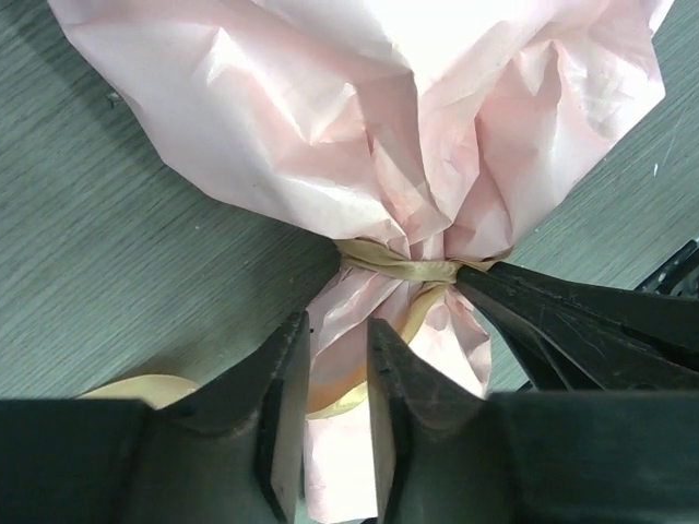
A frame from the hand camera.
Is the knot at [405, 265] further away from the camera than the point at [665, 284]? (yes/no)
No

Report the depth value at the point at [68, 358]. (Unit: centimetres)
17.9 centimetres

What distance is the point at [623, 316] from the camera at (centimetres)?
14.5 centimetres

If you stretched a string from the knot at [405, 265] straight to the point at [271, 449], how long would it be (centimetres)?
10.6 centimetres

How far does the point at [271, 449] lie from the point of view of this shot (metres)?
0.064 metres

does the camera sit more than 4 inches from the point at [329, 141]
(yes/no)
Yes

